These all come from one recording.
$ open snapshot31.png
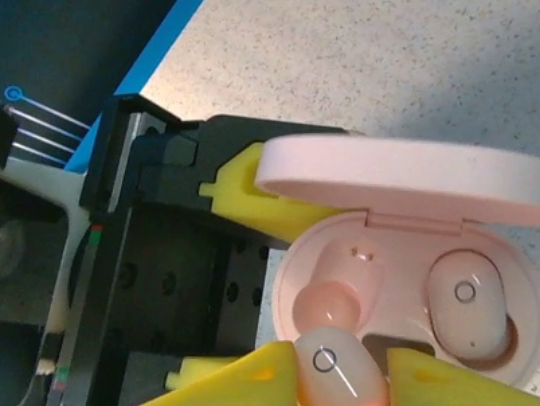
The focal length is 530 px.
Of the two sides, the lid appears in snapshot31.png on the right.
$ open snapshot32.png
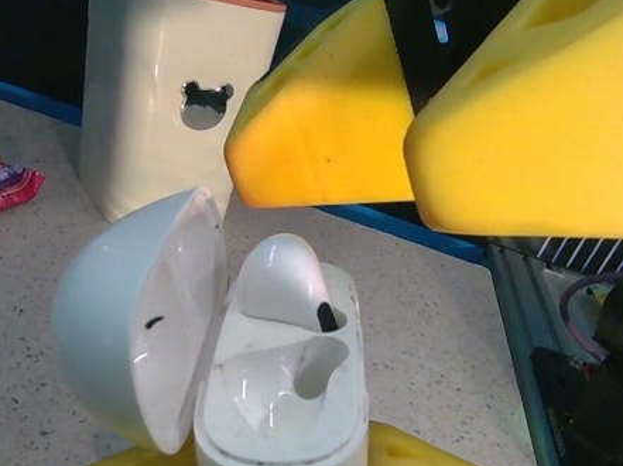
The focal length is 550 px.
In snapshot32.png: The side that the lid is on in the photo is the left.
